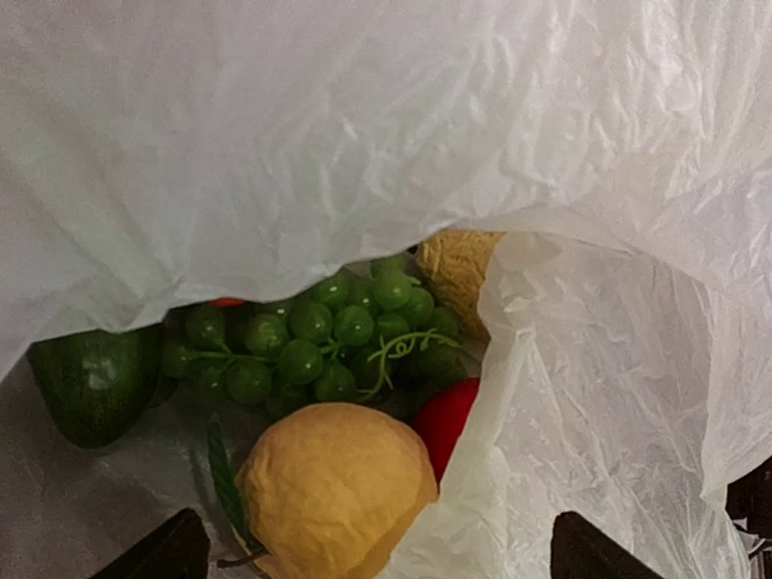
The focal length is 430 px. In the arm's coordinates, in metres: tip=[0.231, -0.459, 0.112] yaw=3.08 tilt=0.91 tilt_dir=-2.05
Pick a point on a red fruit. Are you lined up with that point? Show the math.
Red fruit: at (438, 424)
Going straight down, the gripper lands at: (325, 527)
Gap right in the picture: about 0.061 m
Gap up in the picture: about 0.040 m
Picture right, in the arm's axes = (cos(yaw), sin(yaw)) = (cos(3.08), sin(3.08)) = (-0.998, 0.062)
Picture up, in the arm's axes = (-sin(yaw), cos(yaw)) = (-0.062, -0.998)
Move = gap right * picture right + gap up * picture up = 0.061 * (-0.998, 0.062) + 0.040 * (-0.062, -0.998) = (-0.063, -0.036) m
Goal = tip + move = (0.231, -0.459) + (-0.063, -0.036) = (0.168, -0.495) m
Distance to move = sqrt((-0.063)^2 + (-0.036)^2) = 0.073 m
Lined up (within 0.02 m)? 0.073 >= 0.02, so no
